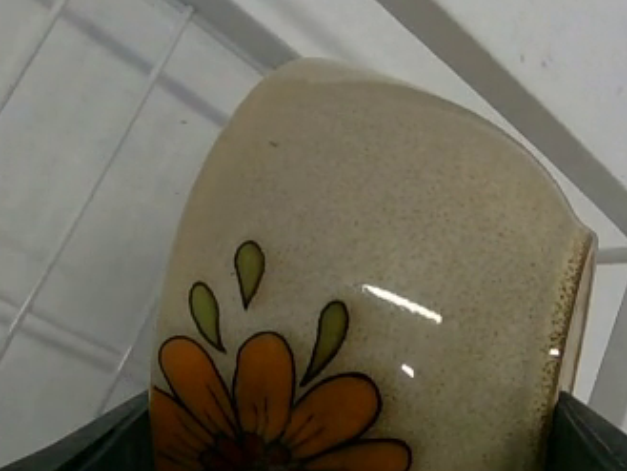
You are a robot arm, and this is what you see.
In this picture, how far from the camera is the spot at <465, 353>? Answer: The z-distance from the camera to the spot at <465, 353> is 4.7 in.
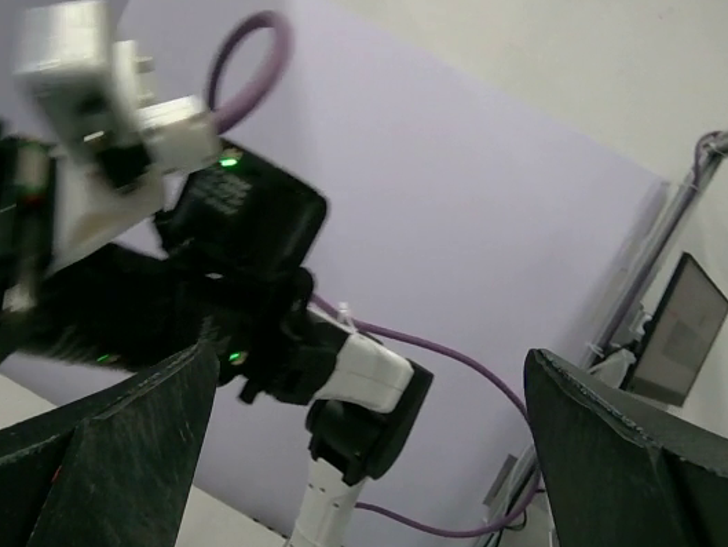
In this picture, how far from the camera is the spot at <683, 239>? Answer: The z-distance from the camera to the spot at <683, 239> is 38.2 in.
